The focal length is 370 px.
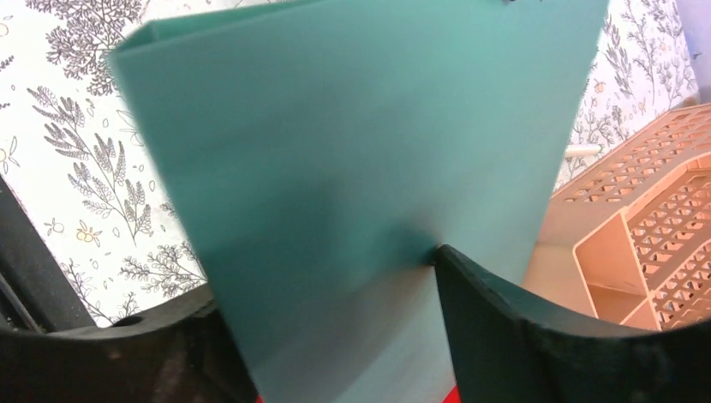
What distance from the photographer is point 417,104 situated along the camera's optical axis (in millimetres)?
100

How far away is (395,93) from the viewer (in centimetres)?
9.2

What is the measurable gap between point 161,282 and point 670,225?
0.479m

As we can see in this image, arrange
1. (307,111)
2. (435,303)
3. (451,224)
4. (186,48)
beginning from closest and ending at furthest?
(186,48)
(307,111)
(451,224)
(435,303)

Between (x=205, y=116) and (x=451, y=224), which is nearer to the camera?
(x=205, y=116)

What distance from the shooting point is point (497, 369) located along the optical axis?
3.23 inches

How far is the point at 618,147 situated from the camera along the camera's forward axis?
421mm

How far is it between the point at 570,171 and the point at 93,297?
0.439 m

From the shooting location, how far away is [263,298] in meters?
0.088

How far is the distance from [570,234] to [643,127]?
0.262 meters

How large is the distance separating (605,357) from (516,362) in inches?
1.11

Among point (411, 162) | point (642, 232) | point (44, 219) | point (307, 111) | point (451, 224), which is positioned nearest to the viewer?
point (307, 111)

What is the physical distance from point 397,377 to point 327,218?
0.361 feet

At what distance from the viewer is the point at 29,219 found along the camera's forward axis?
225mm

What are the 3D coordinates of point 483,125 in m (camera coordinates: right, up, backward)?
(0.045, 0.027, -0.129)

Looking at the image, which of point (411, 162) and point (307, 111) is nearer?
point (307, 111)

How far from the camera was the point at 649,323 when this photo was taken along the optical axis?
320 mm

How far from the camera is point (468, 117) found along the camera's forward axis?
0.393 feet

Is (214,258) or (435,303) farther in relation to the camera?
(435,303)

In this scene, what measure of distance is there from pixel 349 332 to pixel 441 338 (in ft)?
0.281

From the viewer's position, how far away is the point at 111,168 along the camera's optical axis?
0.240 meters

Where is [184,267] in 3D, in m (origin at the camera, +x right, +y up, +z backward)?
(-0.118, -0.045, -0.255)

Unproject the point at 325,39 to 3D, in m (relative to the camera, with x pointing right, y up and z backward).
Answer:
(-0.006, 0.031, -0.071)
